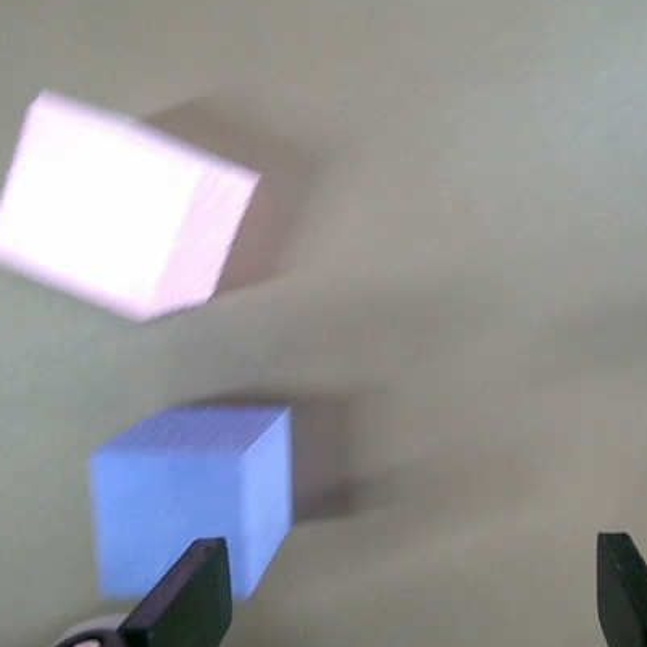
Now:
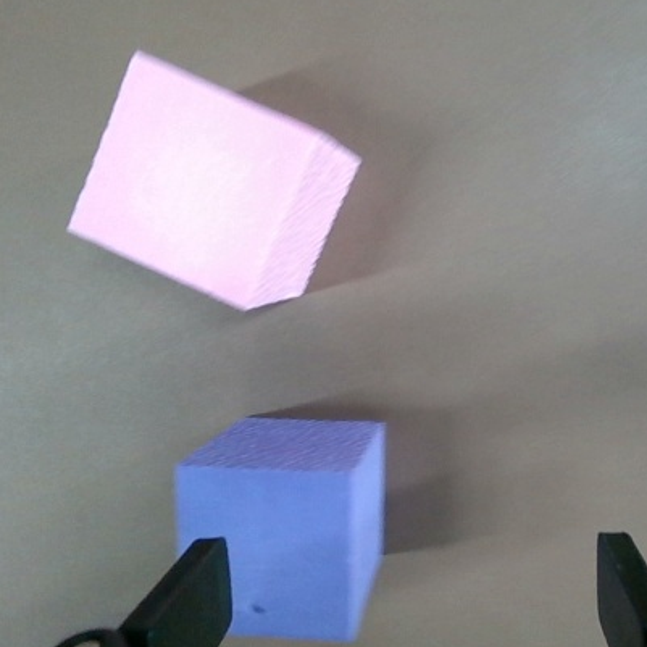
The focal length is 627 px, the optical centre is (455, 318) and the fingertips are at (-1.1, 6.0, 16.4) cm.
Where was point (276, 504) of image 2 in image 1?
[178, 483]
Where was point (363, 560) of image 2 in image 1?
[261, 528]
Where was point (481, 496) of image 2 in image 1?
[386, 469]
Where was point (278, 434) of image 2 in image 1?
[187, 423]
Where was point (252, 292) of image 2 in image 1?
[153, 300]
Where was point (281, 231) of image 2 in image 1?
[178, 244]
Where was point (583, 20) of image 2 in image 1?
[451, 48]
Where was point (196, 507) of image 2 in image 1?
[110, 488]
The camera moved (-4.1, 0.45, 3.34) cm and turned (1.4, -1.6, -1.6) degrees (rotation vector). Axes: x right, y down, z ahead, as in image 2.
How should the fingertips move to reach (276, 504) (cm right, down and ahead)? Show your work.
In image 1: (178, 483)
Lens distortion: small
Without the rotation = (178, 483) rotated by (-1.4, 1.6, 1.6) degrees = (192, 490)
Parallax in x = 192 - 276 = -84 px
Pixels from centre = 192 - 455 = -263 px
Depth = (focal length * move right - pixels from centre * move ahead) / parallax = (627 * (-4.1) - (-263) * 3.34) / (-84) = (-2570.7 - (-878.42)) / (-84) = -1692.28 / (-84) = 20.1 cm
Right of the camera = (x - centre x) * depth / focal length = (276 - 455) * 20.1 / 627 = -5.7 cm
Down from the camera = (y - centre y) * depth / focal length = (504 - 318) * 20.1 / 627 = 6.0 cm
From the fingertips = (right, down, depth) - fingertips = (-5.7, 6.0, 20.1) - (-1.1, 6.0, 16.4) = (-4.6, 0.0, 3.7) cm
Would the fingertips close on that exact spot? no
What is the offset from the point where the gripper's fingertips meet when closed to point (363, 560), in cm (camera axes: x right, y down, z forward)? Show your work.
In image 1: (261, 528)
Lens distortion: small
Without the rotation = (261, 528) rotated by (-1.4, 1.6, 1.6) degrees = (273, 538)
Parallax in x = 273 - 363 = -90 px
Pixels from centre = 273 - 455 = -182 px
Depth = (focal length * move right - pixels from centre * move ahead) / parallax = (627 * (-4.1) - (-182) * 3.34) / (-90) = (-2570.7 - (-607.88)) / (-90) = -1962.82 / (-90) = 21.8 cm
Right of the camera = (x - centre x) * depth / focal length = (363 - 455) * 21.8 / 627 = -3.2 cm
Down from the camera = (y - centre y) * depth / focal length = (560 - 318) * 21.8 / 627 = 8.4 cm
From the fingertips = (right, down, depth) - fingertips = (-3.2, 8.4, 21.8) - (-1.1, 6.0, 16.4) = (-2.1, 2.4, 5.4) cm
Would the fingertips close on that exact spot? no
